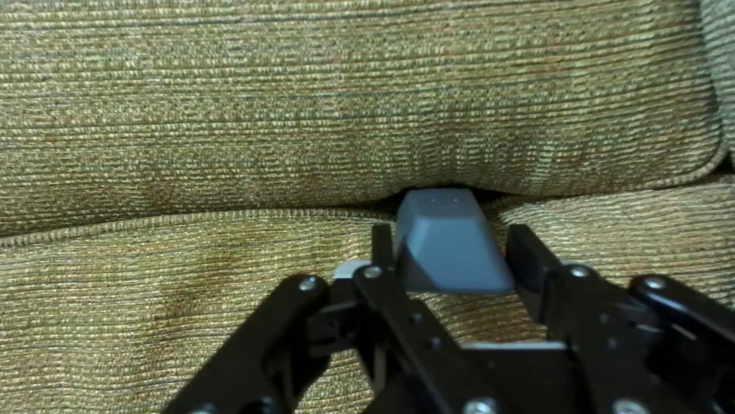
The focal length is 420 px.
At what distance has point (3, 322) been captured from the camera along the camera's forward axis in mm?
201

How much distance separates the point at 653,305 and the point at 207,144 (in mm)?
185

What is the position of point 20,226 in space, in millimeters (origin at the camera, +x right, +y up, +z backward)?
(-186, -10, -224)

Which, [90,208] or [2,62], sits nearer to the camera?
[2,62]

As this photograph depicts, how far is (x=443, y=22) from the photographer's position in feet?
0.58

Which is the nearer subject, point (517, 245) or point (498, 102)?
point (517, 245)

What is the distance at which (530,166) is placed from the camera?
0.21m

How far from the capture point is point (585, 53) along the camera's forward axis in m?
0.18

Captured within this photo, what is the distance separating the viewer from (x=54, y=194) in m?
0.21

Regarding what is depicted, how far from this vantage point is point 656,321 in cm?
11.2

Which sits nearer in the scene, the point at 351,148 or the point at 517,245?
the point at 517,245

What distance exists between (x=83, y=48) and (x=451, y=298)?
0.655 ft

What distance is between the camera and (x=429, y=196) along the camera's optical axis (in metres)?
0.19

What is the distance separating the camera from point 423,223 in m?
0.16

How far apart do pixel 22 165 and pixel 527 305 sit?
9.30 inches

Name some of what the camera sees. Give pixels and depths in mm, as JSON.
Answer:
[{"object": "cushions", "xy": [298, 115], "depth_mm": 193}]

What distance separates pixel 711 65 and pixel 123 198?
28.5cm

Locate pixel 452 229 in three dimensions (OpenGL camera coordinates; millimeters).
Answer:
(30, -8, -154)
